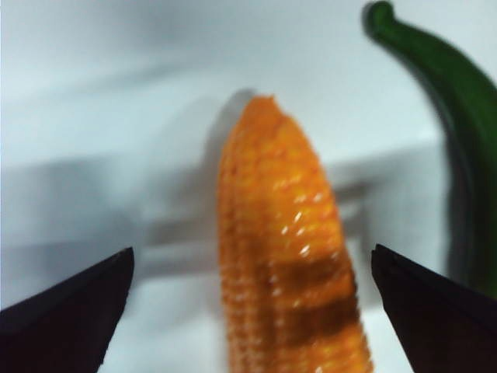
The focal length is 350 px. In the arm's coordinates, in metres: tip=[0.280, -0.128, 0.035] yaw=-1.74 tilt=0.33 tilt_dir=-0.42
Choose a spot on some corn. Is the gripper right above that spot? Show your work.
Corn: at (287, 265)
Going straight down, the gripper lands at: (254, 258)
Offset right in the picture: about 0.008 m
Offset up in the picture: about 0.003 m
Picture right, in the arm's axes = (cos(yaw), sin(yaw)) = (cos(-1.74), sin(-1.74)) = (-0.168, -0.986)
Picture up, in the arm's axes = (-sin(yaw), cos(yaw)) = (0.986, -0.168)
Move = offset right * picture right + offset up * picture up = 0.008 * (-0.168, -0.986) + 0.003 * (0.986, -0.168) = (0.002, -0.008) m
New position = tip + move = (0.280, -0.128) + (0.002, -0.008) = (0.282, -0.136) m
Distance to move = sqrt(0.002^2 + (-0.008)^2) = 0.008 m
Lined up (within 0.02 m)? 0.008 < 0.02, so yes
